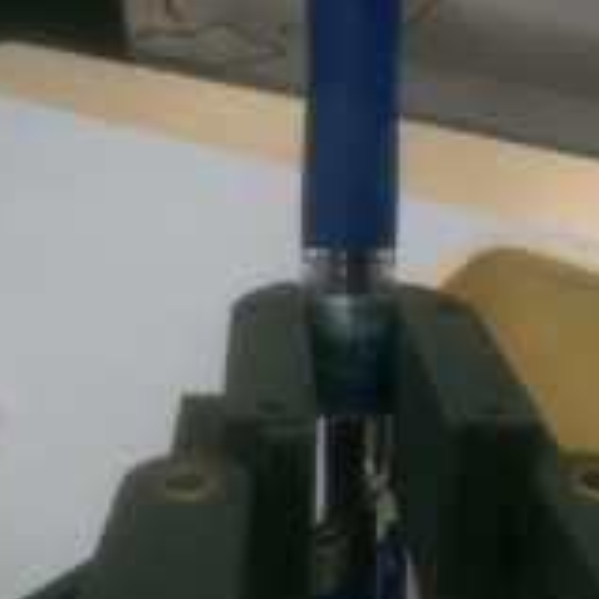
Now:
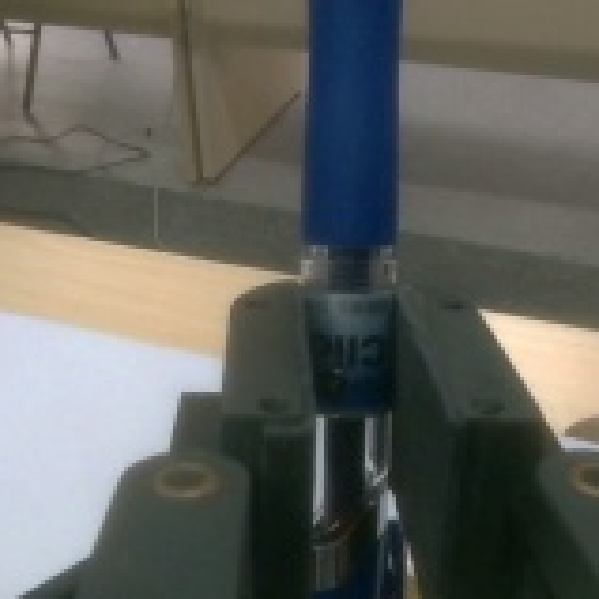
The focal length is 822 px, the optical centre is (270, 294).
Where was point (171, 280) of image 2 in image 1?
hidden
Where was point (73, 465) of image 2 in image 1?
[253, 261]
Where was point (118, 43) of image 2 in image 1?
out of view
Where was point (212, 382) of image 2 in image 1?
hidden
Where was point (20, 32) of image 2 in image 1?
out of view
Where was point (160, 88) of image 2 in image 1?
out of view
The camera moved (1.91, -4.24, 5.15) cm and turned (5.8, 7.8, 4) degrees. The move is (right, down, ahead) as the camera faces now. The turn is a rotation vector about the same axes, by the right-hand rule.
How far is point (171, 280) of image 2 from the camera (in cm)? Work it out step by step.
Same point in image 1: hidden, so can't triangulate
Depth: about 45.8 cm
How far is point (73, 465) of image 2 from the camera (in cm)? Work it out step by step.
Same point in image 1: (253, 261)
Lens distortion: small
With the camera's turn undone = (253, 261) rotated by (-5.8, -7.8, -4) degrees = (141, 350)
Shift in y = 350 - 465 = -115 px
Pixels from centre = 350 - 294 = 56 px
Depth = (focal length * move down - pixels from centre * move ahead) / shift = (822 * (-4.24) - 56 * 5.15) / (-115) = (-3485.28 - 288.4) / (-115) = -3773.68 / (-115) = 32.8 cm
